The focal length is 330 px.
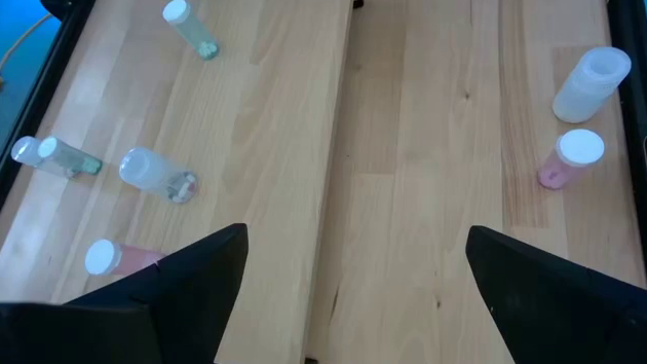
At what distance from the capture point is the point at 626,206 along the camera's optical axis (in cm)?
26.3

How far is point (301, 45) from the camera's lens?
1.153 ft

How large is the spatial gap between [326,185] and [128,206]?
0.851 feet

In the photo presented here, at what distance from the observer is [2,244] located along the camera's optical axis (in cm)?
43.4

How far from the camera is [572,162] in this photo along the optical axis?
0.752 ft

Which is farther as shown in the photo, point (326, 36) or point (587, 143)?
point (326, 36)

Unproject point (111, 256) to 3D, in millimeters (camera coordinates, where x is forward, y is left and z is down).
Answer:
(251, 160, 56)

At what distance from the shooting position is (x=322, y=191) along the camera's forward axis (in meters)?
0.289

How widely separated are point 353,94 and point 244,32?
144 millimetres

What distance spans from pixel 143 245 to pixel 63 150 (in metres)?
0.178

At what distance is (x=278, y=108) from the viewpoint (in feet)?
1.088

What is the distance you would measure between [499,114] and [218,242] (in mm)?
310

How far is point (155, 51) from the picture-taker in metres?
0.484

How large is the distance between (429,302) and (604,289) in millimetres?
230

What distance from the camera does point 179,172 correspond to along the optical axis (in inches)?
12.44

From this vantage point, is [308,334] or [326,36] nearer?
[308,334]

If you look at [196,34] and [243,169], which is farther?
[196,34]

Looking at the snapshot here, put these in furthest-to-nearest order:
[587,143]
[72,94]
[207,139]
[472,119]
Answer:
[72,94], [207,139], [472,119], [587,143]

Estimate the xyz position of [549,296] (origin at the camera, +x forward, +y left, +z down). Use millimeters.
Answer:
(71, -49, 25)

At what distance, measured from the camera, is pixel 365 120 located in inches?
13.85

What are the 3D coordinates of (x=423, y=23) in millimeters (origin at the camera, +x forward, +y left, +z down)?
(375, -113, -179)

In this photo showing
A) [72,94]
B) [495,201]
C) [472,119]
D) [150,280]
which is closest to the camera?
[150,280]

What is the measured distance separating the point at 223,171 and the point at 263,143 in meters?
0.048
